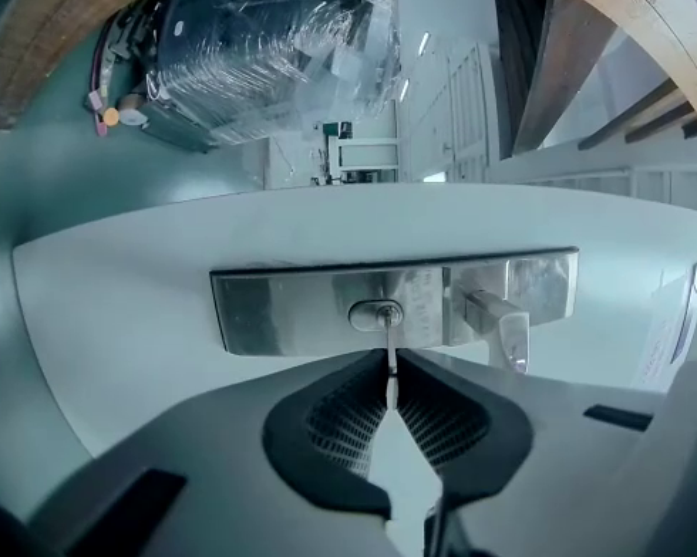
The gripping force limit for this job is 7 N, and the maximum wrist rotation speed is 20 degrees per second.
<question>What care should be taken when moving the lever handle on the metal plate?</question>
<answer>Turn it gently, without forcing it.</answer>
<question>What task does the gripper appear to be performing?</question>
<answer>Operating a door lock with a key.</answer>
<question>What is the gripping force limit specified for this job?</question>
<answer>7 N</answer>
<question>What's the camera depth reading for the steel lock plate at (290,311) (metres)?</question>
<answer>0.162 metres</answer>
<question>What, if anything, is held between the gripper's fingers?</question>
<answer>A key.</answer>
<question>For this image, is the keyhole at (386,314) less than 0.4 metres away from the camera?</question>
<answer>Yes</answer>
